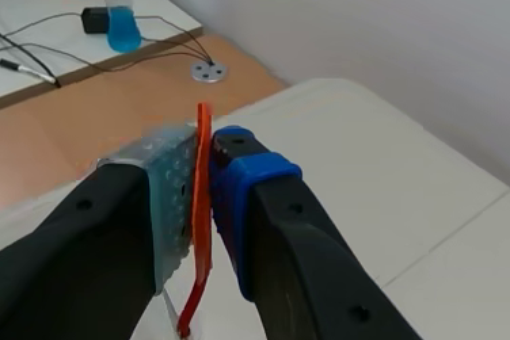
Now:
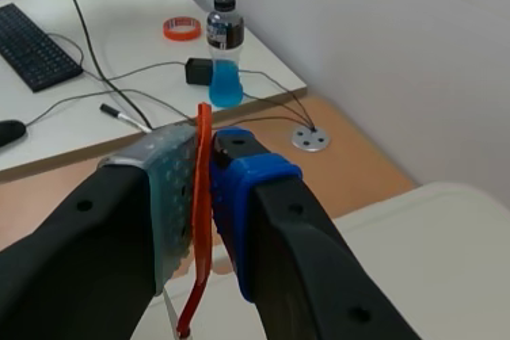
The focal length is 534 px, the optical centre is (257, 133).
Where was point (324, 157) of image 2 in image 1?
[223, 87]
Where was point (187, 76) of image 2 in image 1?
[84, 26]
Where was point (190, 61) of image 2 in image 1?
[86, 11]
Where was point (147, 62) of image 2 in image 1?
[42, 18]
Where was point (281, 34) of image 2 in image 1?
out of view
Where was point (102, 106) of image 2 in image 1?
[0, 61]
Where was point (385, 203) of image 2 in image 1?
[268, 100]
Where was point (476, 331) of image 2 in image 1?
[347, 186]
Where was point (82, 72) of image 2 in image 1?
out of view
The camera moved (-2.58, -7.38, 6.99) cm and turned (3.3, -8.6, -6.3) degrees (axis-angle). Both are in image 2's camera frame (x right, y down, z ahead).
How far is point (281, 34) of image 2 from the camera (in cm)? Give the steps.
Same point in image 1: out of view, so can't triangulate
Depth ≈ 119.3 cm
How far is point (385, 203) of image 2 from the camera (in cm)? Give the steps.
Same point in image 1: (268, 100)
Lens distortion: small
Corrected for the turn = (268, 100) rotated by (-3.3, 8.6, 6.3) degrees = (351, 136)
Shift in y = 136 − 203 = -67 px
Pixels from centre = 136 − 133 = 3 px
Depth = (focal length × move down − pixels from centre × move ahead) ÷ shift = (534 × (-7.38) − 3 × 6.99) ÷ (-67) = (-3940.92 − 20.97) ÷ (-67) = -3961.89 ÷ (-67) = 59.1 cm
